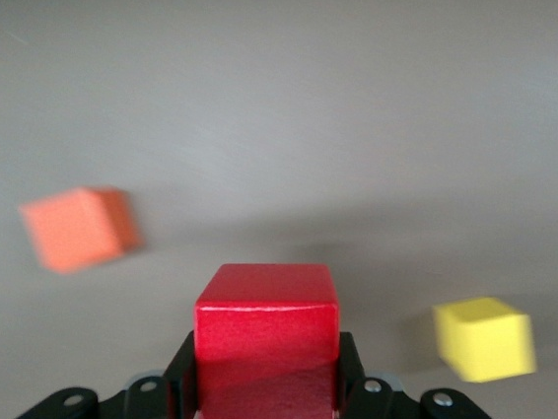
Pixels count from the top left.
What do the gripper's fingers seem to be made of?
They seem to be made of black plastic with metal screws.
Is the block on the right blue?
No, it's yellow.
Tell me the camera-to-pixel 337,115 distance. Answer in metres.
0.324 m from the camera.
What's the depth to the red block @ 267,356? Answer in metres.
0.142 m or so.
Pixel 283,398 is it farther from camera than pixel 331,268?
No.
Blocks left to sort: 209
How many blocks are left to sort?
209 blocks
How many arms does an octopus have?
An octopus has eight arms.
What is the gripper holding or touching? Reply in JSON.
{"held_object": "red block"}
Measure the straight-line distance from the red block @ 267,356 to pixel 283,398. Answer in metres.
Approximately 0.018 m.
